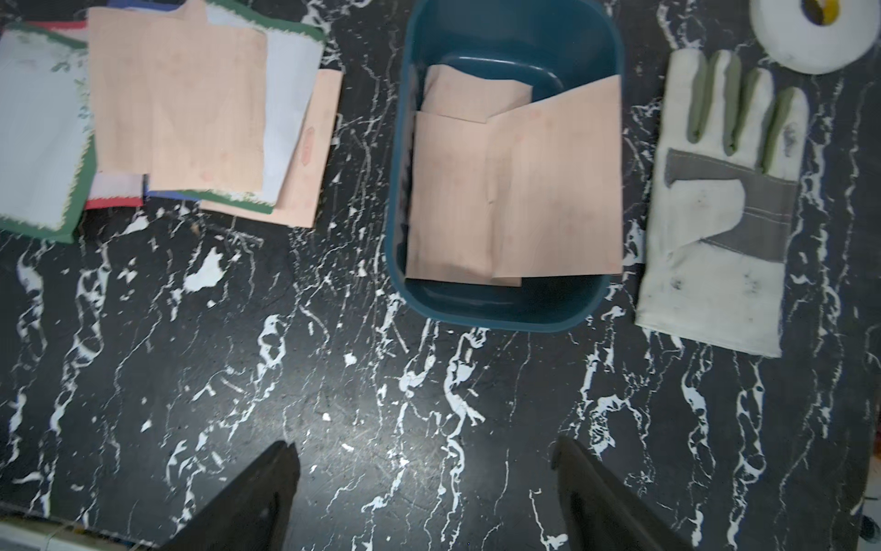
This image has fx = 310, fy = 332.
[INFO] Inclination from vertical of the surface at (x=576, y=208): 51°
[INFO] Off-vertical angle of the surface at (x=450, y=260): 85°
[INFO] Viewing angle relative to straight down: 6°
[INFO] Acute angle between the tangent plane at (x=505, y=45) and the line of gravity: 12°
